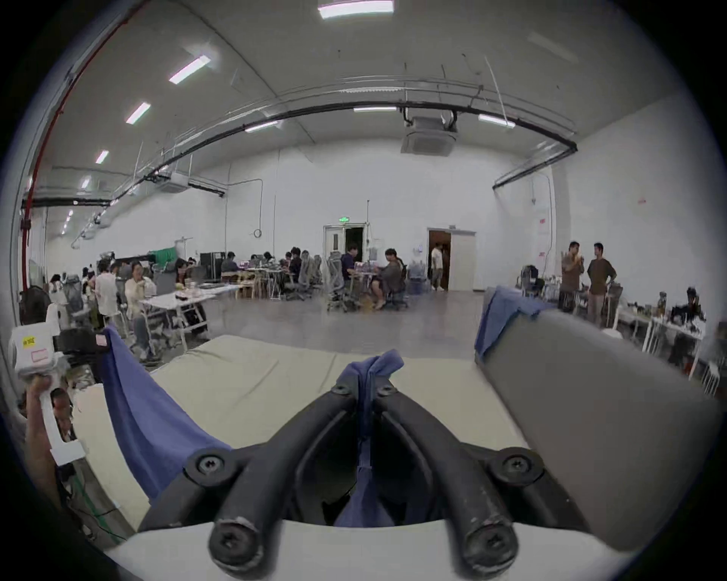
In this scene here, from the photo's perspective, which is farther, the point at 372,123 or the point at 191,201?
the point at 191,201

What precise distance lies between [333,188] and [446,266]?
15.533ft

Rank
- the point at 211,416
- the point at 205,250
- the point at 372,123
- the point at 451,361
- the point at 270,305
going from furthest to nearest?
the point at 205,250 > the point at 372,123 > the point at 270,305 > the point at 451,361 > the point at 211,416

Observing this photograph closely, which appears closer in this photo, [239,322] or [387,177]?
[239,322]

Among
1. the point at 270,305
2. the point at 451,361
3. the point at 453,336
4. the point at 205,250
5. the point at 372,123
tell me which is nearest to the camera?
the point at 451,361

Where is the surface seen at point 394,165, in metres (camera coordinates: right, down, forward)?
(1.051, -4.298, 6.512)

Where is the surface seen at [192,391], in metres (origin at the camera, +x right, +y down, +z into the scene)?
(-0.882, 0.521, 0.801)

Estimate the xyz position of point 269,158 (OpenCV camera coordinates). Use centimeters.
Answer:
(-370.0, -523.6, 694.3)

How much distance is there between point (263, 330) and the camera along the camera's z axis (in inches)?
126.14

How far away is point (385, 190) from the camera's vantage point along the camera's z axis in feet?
22.059

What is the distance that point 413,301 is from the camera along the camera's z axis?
5.496 meters

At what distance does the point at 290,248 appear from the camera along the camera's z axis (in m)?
7.487

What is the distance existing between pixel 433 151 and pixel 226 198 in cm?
826.1

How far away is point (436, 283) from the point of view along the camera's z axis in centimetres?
687.6

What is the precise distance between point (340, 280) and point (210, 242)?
7.461 meters

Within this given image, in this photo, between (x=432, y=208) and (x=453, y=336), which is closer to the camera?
(x=453, y=336)

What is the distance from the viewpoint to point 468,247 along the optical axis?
263.24 inches

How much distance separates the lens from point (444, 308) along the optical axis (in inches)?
191.45

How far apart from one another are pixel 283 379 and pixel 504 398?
1139 millimetres

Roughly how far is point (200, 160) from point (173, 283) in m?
8.275

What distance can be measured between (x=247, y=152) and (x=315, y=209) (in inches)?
157.47

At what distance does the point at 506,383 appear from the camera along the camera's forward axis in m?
0.812

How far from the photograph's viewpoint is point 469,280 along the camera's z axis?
22.590ft
